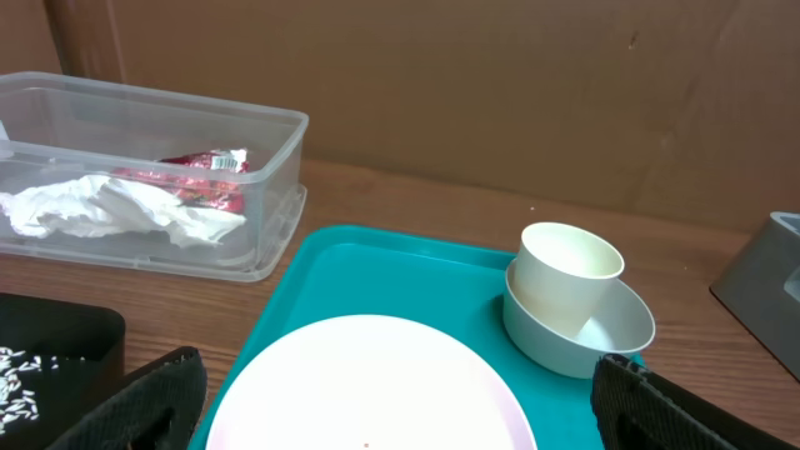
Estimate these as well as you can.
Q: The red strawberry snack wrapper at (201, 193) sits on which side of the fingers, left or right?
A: left
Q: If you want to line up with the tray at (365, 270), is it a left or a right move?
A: left
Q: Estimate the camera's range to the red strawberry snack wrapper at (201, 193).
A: 32.1 cm
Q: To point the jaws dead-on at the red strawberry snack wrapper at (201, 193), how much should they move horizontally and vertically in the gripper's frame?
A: 15.8 cm left, 4.5 cm down
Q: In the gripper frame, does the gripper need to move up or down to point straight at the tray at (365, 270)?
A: down
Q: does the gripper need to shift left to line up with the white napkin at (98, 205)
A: yes
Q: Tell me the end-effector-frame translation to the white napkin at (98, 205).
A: 25.5 cm left, 6.1 cm down, 24.0 cm forward
